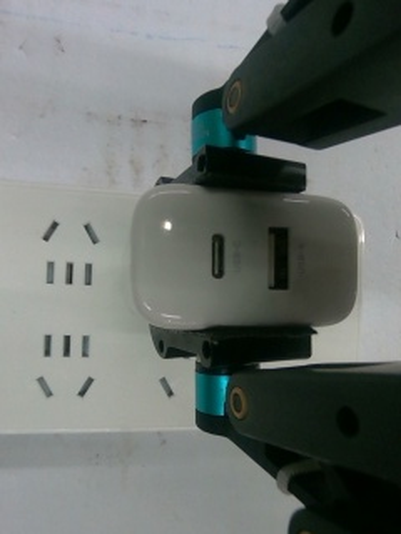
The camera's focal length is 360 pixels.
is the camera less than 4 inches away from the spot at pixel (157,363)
No

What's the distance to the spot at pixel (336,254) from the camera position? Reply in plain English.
Looking through the camera, the spot at pixel (336,254) is about 3.6 inches away.

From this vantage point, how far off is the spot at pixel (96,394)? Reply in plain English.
The range from the camera to the spot at pixel (96,394) is 4.9 inches.

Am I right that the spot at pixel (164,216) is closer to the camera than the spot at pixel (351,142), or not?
Yes

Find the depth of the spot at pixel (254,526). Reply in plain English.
In camera coordinates, the spot at pixel (254,526) has a depth of 6.2 inches.

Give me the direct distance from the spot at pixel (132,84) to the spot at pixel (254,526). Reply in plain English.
The straight-line distance between the spot at pixel (132,84) and the spot at pixel (254,526) is 8.2 inches.

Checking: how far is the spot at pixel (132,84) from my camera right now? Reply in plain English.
The distance between the lens and the spot at pixel (132,84) is 6.5 inches.

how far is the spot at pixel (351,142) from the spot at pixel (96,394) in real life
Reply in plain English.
The actual distance between the spot at pixel (96,394) and the spot at pixel (351,142) is close to 6.4 inches.

